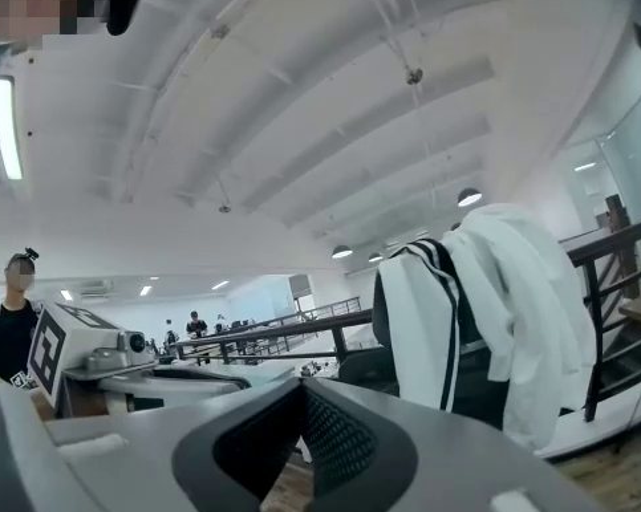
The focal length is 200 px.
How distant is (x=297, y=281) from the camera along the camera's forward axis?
568.3 cm

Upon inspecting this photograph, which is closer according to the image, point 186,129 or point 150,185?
point 186,129

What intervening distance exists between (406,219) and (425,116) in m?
3.527

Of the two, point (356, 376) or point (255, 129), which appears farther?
point (255, 129)

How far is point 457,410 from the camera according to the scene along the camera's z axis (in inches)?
12.55

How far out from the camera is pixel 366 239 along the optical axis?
648.3cm

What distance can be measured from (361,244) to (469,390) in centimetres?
640.7

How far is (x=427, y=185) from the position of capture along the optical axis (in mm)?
5025

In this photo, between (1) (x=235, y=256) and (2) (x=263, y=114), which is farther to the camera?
(1) (x=235, y=256)

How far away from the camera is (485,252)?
24.8cm

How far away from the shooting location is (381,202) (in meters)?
5.532

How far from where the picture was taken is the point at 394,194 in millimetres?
5310

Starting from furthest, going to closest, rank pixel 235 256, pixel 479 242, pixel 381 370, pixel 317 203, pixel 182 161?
pixel 317 203
pixel 235 256
pixel 182 161
pixel 381 370
pixel 479 242

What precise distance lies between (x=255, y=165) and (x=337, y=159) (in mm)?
1583

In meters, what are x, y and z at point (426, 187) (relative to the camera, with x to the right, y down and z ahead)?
(2.833, -1.867, 5.063)

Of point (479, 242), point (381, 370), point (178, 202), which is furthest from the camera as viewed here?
point (178, 202)

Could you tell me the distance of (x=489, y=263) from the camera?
0.244 metres

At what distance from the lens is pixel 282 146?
322.4 cm

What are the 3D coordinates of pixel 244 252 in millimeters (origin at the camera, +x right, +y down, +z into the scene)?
(-1688, -98, 4320)

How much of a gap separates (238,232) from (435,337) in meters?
4.540

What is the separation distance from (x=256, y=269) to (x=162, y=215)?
2285 millimetres

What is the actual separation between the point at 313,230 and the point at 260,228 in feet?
5.895

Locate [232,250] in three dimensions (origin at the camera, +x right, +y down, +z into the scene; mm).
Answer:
(-1870, -157, 4083)
